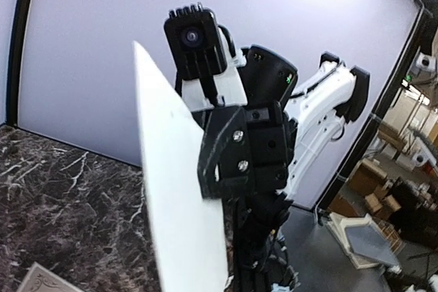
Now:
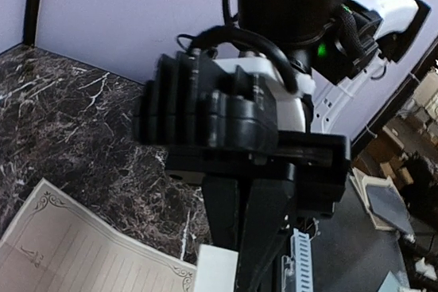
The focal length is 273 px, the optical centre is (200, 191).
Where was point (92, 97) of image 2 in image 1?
[74, 178]
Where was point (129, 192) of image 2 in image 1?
[115, 269]
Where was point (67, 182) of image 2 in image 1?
[57, 263]
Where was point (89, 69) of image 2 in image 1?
[69, 149]
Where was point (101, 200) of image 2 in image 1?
[89, 278]
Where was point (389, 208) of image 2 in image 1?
[370, 245]
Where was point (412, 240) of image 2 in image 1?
[398, 271]
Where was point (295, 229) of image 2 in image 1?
[274, 284]
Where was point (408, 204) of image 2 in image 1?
[399, 230]
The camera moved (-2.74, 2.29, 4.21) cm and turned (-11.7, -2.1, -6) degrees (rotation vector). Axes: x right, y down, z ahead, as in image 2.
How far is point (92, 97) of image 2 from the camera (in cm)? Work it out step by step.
In image 1: (74, 178)
Lens distortion: too large to triangulate
Estimated depth ≈ 52.5 cm
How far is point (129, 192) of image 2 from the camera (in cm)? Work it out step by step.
In image 1: (115, 269)
Lens distortion: too large to triangulate
Estimated depth ≈ 41.5 cm
